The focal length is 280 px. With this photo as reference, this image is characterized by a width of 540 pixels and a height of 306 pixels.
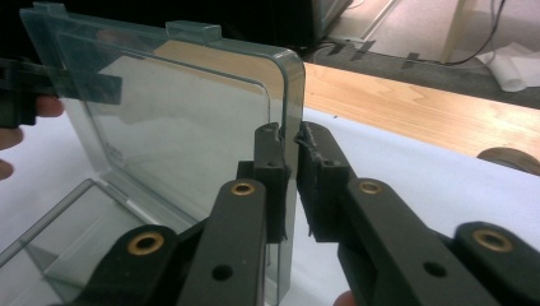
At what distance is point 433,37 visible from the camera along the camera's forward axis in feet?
5.035

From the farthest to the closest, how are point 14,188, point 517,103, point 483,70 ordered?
point 483,70
point 517,103
point 14,188

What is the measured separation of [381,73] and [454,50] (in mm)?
364

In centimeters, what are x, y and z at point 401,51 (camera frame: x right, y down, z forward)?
(72.8, -55.6, 151.5)

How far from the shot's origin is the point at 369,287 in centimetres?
6.3

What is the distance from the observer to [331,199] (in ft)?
0.266

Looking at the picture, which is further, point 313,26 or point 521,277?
point 313,26

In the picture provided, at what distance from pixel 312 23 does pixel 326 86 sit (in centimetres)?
125.2

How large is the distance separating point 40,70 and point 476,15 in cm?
198.6

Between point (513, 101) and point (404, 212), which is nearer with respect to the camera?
point (404, 212)

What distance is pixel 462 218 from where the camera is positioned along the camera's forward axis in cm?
19.5

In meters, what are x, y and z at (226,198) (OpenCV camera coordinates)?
(-0.011, 0.011, 0.070)

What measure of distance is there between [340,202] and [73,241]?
0.813ft

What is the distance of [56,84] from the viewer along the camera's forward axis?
21.9 centimetres

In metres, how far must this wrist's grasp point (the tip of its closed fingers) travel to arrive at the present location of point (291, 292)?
0.118

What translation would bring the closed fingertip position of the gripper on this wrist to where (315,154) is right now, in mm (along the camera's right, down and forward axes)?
(6, -6, -25)

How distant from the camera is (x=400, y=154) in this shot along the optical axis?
0.239 meters

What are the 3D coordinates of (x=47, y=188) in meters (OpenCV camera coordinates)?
(-0.244, 0.039, 0.303)

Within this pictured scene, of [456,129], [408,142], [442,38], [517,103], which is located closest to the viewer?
[408,142]

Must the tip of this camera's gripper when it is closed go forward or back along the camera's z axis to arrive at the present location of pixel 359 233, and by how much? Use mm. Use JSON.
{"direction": "back", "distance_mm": 47}

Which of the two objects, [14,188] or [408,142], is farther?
[14,188]

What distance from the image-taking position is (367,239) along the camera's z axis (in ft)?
0.200

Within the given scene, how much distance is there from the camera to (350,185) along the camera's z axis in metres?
0.077

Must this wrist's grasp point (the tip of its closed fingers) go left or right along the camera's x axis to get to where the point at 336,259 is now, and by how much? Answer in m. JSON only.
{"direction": "right", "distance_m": 0.039}

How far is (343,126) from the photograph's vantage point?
0.893 ft

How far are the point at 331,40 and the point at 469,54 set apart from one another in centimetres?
74.2

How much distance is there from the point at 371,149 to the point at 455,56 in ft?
4.801
